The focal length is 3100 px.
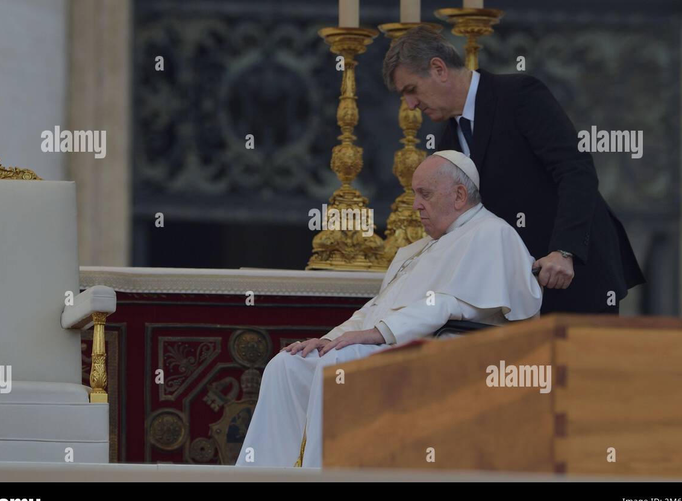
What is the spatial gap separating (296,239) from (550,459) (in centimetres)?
1971

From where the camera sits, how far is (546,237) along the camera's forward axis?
10336mm

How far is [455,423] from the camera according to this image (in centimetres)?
619

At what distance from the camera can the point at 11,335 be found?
10547mm

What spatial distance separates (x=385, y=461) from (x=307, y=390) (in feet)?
10.3

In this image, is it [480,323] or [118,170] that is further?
[118,170]

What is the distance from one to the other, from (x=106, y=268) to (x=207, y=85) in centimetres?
1027

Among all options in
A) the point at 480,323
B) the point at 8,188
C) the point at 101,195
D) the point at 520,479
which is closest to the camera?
the point at 520,479

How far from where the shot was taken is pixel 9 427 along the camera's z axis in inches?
375

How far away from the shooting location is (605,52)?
23031 millimetres

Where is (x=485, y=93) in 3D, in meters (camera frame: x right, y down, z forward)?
(0.48, -0.52, 10.23)

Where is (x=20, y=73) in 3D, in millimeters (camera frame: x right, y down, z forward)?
(-1877, -1035, 18156)

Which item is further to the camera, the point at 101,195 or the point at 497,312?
the point at 101,195

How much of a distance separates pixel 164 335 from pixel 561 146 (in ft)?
9.43

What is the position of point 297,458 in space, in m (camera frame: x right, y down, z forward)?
(-0.14, 0.65, 9.74)

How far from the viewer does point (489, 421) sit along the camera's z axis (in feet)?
19.4

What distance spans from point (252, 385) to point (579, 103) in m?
10.7

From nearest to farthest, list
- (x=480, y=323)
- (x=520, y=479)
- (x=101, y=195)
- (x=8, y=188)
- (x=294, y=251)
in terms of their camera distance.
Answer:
1. (x=520, y=479)
2. (x=480, y=323)
3. (x=8, y=188)
4. (x=101, y=195)
5. (x=294, y=251)

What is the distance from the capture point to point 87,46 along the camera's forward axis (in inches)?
811

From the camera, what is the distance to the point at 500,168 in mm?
10234

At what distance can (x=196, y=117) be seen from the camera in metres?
22.6

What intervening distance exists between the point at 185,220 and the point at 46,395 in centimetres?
1294
